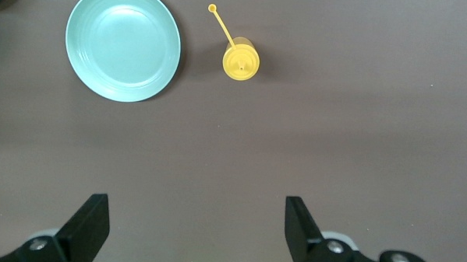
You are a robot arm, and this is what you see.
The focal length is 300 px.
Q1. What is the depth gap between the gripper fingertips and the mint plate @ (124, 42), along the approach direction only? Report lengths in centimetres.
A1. 38.2 centimetres.

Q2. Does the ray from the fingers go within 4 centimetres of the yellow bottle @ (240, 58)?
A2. No.

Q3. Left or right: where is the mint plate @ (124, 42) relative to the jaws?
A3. Left.

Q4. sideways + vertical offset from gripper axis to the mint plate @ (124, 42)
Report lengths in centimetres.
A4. 15.3 centimetres to the left; 10.6 centimetres up.

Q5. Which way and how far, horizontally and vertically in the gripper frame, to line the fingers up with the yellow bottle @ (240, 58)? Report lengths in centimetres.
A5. 3.9 centimetres to the right; 7.7 centimetres up.

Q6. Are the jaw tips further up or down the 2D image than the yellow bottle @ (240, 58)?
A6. Down.

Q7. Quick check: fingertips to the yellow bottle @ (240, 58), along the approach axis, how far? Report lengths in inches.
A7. 8.9 inches.

